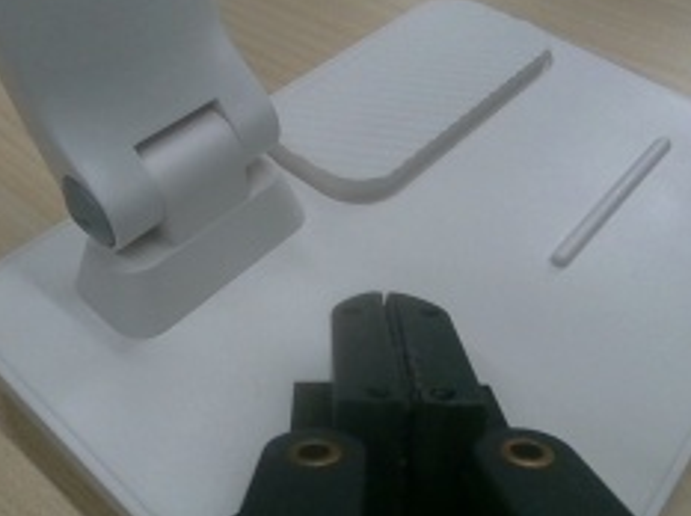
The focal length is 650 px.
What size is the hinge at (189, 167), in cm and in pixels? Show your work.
Real size ≈ 1.8 cm
Endpoints: (167, 131), (218, 214)
Size in pixels = √((218 − 167)² + (214 − 131)²) = 97 px
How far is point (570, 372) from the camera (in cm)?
11.9
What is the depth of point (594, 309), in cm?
12.7
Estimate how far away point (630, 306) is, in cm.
12.8
